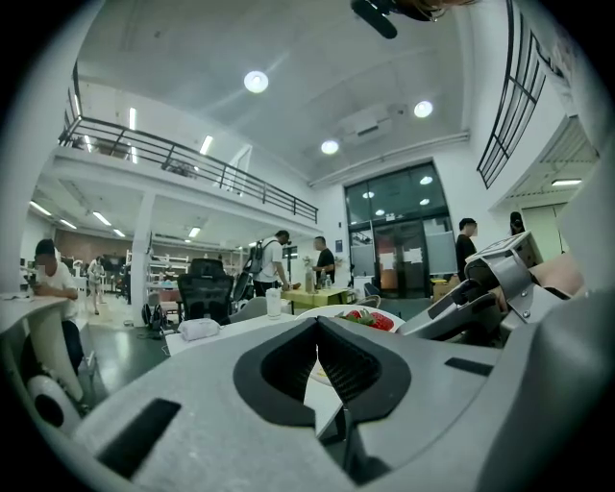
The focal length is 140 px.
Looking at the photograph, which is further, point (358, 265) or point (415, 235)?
point (358, 265)

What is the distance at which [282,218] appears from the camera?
14.230 ft

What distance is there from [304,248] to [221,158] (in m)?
5.205

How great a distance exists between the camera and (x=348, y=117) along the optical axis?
3395 millimetres

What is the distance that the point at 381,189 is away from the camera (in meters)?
4.997

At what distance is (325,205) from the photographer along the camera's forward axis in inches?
238.68

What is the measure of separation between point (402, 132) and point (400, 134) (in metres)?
0.096

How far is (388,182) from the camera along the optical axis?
4849mm

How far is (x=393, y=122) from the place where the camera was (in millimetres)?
3399

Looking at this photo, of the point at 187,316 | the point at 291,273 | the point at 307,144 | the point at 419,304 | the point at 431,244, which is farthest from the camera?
the point at 291,273

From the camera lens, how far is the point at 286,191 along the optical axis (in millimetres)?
4998

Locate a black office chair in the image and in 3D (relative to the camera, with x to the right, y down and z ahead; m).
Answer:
[206,287], at (-0.985, 0.385, 1.143)

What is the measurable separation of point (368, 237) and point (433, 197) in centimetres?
268.4

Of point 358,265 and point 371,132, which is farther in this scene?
point 358,265

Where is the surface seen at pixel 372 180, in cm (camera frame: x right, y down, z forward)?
(234.6, -261.2, 522.2)

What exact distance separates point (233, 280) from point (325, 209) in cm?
525.7

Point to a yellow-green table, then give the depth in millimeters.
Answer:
(300, 298), 1903 millimeters

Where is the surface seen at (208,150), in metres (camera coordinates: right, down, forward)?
(-4.053, -3.720, 4.308)

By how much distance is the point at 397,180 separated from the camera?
4.669 m

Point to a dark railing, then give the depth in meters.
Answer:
[191, 164], 2.491 meters
